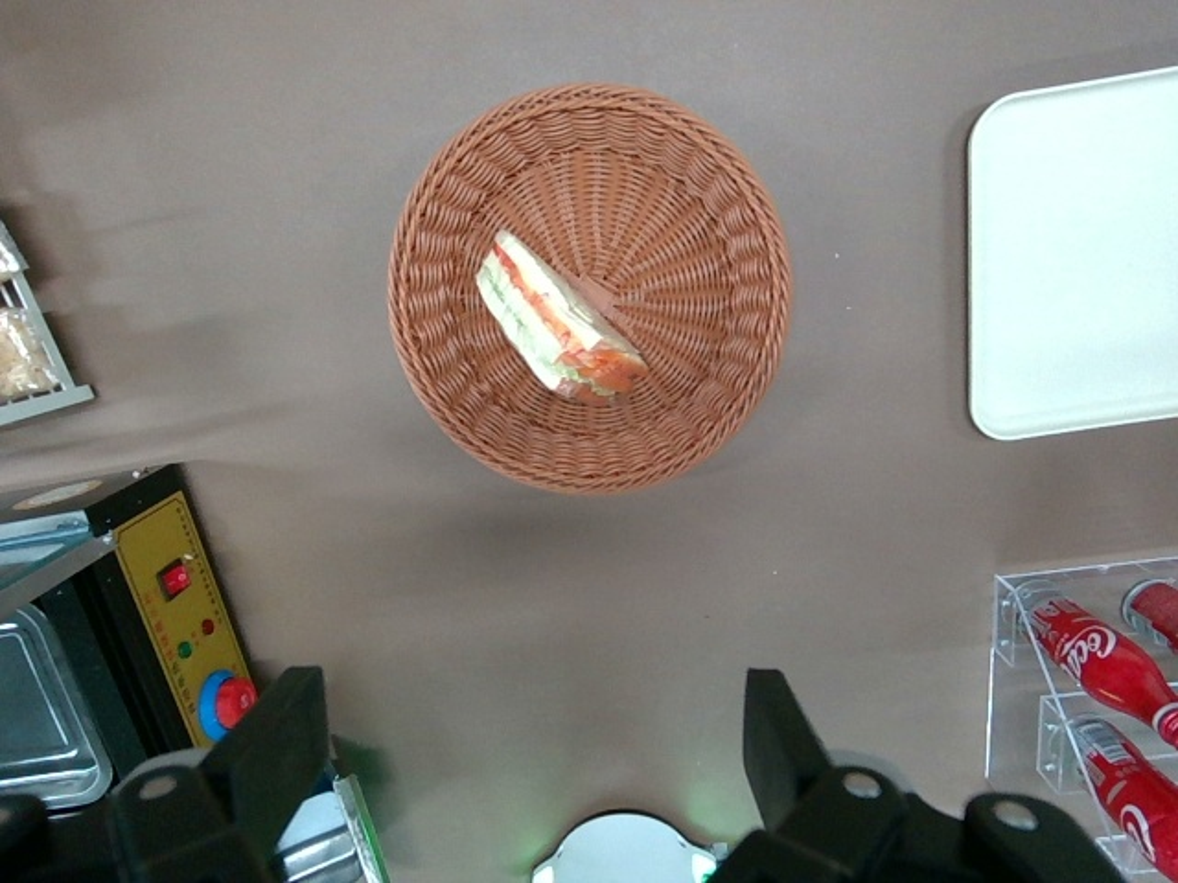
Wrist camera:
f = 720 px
[request] For a two-finger grasp, how wide is the basket seen at (716, 387) in inches? Format: JSON
[reply] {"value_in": 11.4}
[request] Estimate, in the real 3D scene, the distance from the sandwich seen at (556, 319) to the basket seen at (716, 387). [inches] Format: JSON
[reply] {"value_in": 6.0}
[request] whats closer to the camera the sandwich seen at (556, 319) or the basket seen at (716, 387)
Format: JSON
[reply] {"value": "sandwich"}
